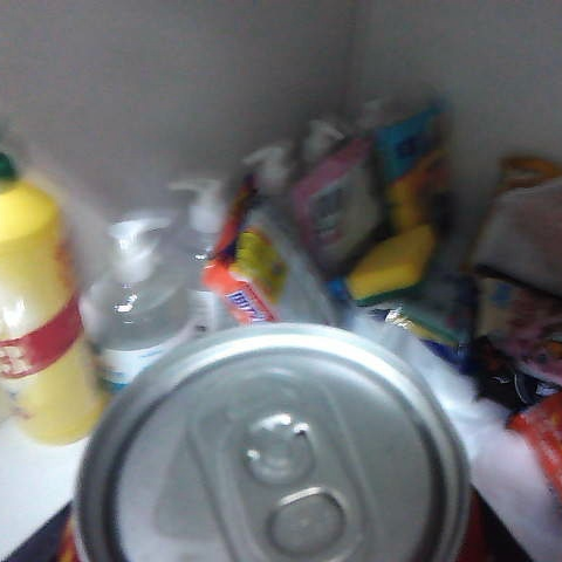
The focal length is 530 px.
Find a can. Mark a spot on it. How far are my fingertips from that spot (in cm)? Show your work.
Where the fingertips would meet: pixel (284, 486), depth: about 9.6 cm
Can: pixel (272, 441), depth: about 8.6 cm
Ahead = object depth - fingertip depth = 8.6 - 9.6 = -1.0 cm
Right of the fingertips: about -0.1 cm
Down from the fingertips: about -1.1 cm
Straight-line distance = sqrt(ahead^2 + right^2 + down^2) = sqrt((-1.0)^2 + (-0.1)^2 + (-1.1)^2) = 1.5 cm
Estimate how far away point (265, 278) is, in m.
0.442
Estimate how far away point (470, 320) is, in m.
0.518
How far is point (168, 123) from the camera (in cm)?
45.9
